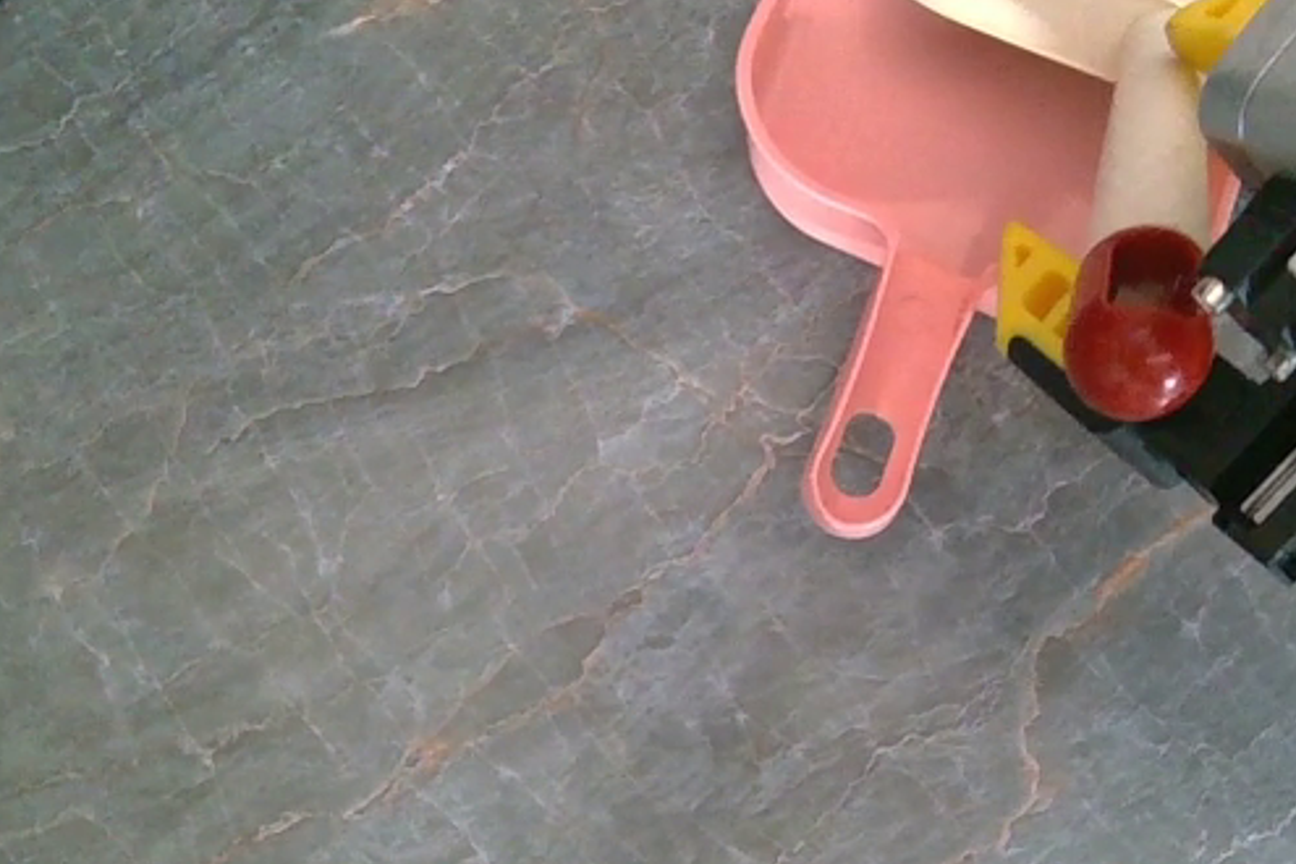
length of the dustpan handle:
75 mm
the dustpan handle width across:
25 mm
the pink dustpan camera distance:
295 mm
